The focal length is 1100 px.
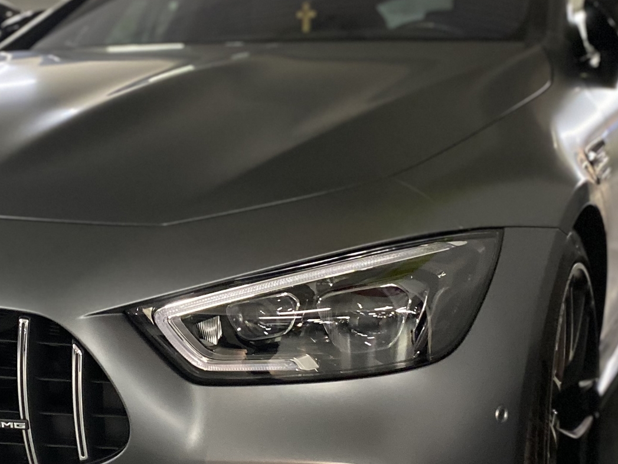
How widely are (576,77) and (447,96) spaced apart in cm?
44

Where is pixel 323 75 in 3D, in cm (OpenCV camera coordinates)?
(2, -26, 189)

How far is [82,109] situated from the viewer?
1707 millimetres

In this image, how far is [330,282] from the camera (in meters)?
1.28

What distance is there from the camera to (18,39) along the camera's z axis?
8.45 feet

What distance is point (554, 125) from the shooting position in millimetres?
1784

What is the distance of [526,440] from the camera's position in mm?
1357

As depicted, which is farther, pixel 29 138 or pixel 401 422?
pixel 29 138

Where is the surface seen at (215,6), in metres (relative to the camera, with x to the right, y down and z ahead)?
(-0.21, -0.51, 2.50)

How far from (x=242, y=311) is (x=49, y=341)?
0.74ft

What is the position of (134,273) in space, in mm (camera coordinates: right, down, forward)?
(-200, 48, 1252)

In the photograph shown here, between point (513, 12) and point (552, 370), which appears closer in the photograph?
point (552, 370)

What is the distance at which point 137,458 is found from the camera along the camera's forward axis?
1220 millimetres

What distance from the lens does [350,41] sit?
219cm

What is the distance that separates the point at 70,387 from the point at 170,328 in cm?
14

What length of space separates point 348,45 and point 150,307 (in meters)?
1.04

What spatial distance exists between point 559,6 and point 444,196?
977 millimetres

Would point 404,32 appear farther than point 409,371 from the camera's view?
Yes

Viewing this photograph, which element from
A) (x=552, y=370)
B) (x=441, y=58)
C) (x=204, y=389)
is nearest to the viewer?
(x=204, y=389)

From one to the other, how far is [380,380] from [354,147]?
37 cm

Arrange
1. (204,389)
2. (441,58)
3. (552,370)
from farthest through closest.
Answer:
(441,58) → (552,370) → (204,389)

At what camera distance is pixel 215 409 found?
122 cm

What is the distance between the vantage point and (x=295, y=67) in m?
1.96
